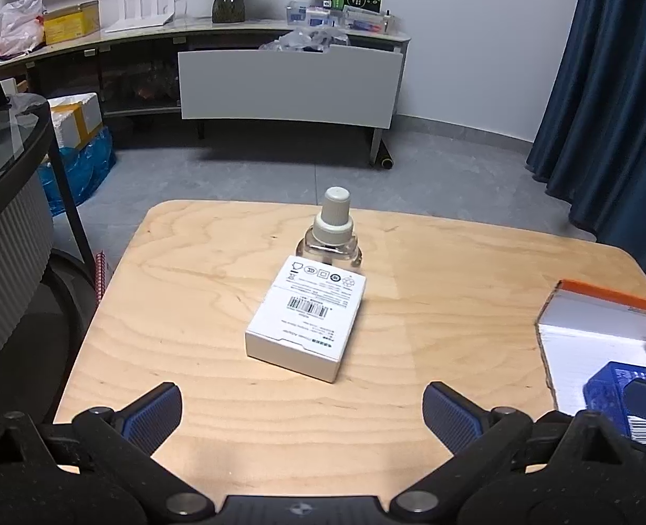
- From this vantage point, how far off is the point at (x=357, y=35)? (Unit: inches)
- roughly 38.9 in
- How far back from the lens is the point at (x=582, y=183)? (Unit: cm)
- roughly 118.8 cm
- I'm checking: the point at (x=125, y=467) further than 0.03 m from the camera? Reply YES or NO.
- YES
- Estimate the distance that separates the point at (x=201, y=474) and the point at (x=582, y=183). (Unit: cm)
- roughly 148.6 cm
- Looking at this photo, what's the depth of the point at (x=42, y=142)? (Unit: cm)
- roughly 37.9 cm
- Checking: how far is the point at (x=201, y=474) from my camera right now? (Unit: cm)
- roughly 18.0 cm
